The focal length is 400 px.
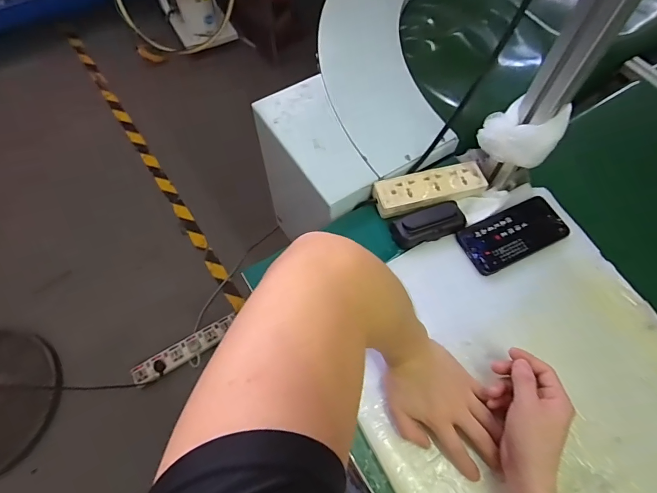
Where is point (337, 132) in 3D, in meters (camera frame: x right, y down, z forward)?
(0.014, -0.187, 0.653)

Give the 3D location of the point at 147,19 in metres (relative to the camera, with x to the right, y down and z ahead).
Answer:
(-0.946, -1.181, 2.069)

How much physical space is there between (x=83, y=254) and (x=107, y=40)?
1.287 metres

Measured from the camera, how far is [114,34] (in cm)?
208.8

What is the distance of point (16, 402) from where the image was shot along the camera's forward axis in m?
1.152

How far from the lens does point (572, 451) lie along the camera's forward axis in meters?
0.456

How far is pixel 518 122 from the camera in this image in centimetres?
52.4

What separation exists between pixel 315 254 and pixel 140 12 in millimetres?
2365

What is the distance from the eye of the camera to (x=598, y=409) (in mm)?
482

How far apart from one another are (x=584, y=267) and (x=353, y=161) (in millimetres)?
371

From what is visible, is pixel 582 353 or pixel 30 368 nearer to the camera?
pixel 582 353

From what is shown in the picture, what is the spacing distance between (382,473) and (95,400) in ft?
3.777

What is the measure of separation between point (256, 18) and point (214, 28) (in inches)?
9.97

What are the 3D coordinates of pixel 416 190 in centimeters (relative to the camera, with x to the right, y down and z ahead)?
(13.2, -8.4, 59.7)

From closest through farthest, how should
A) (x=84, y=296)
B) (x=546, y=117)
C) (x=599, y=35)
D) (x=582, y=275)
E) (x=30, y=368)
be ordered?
(x=599, y=35)
(x=546, y=117)
(x=582, y=275)
(x=30, y=368)
(x=84, y=296)

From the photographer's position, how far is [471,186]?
607 millimetres

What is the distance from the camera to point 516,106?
522 millimetres

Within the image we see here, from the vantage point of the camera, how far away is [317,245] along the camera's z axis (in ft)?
0.872

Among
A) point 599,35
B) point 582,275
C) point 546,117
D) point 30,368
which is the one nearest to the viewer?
point 599,35

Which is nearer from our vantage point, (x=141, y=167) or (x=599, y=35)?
(x=599, y=35)

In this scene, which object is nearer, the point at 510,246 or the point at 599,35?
the point at 599,35

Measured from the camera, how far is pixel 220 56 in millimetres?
2059

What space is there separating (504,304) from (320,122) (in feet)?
1.310
